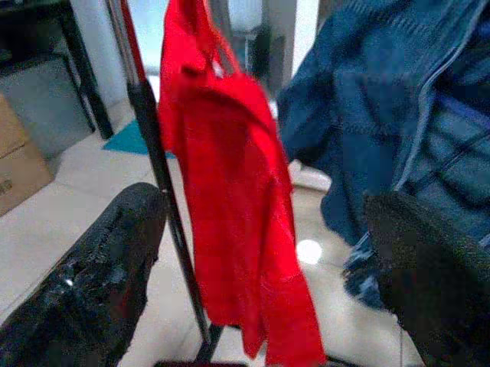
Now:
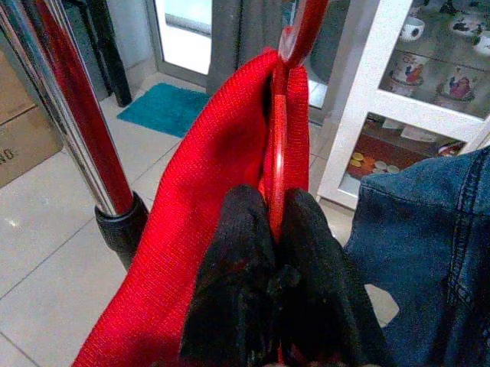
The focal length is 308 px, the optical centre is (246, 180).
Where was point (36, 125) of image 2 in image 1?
[32, 158]
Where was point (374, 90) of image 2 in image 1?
hidden
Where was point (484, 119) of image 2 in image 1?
hidden
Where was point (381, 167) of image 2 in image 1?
hidden
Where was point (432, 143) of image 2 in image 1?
hidden
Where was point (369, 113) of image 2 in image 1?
hidden
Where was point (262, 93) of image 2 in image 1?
moved
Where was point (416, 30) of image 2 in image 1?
hidden
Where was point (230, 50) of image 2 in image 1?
hidden
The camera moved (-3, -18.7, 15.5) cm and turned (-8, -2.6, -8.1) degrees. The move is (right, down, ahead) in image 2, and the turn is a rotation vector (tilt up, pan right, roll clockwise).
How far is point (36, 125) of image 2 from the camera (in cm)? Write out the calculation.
Match in image 1: (32, 158)
Lens distortion: small
Corrected for the turn = (32, 158) rotated by (8, 2.6, 8.1) degrees = (55, 86)
Disparity in y = 86 - 125 = -39 px
Pixels from centre = 86 - 180 = -94 px
Depth = (focal length * move down - pixels from centre * move ahead) / disparity = (308 * (-18.7) - (-94) * 15.5) / (-39) = (-5759.6 - (-1457)) / (-39) = -4302.6 / (-39) = 110.3 cm
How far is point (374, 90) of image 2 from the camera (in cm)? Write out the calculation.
Match in image 1: hidden, so can't triangulate
Depth ≈ 72.9 cm
